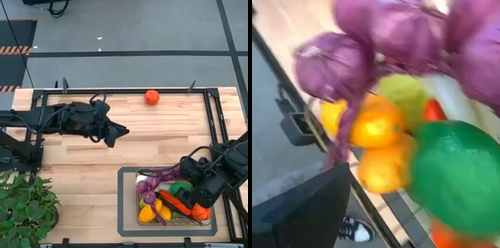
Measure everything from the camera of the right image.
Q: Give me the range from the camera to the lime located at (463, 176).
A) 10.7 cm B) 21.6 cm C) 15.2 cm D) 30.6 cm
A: C
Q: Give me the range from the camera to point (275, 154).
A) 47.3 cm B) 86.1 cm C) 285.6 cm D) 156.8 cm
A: D
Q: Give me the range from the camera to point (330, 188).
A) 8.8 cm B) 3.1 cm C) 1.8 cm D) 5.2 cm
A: A
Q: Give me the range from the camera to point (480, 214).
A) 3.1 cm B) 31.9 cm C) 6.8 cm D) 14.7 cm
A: D
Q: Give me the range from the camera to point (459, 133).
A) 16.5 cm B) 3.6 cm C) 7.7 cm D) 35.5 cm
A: A
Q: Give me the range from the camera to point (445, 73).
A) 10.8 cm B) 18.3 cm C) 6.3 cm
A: B
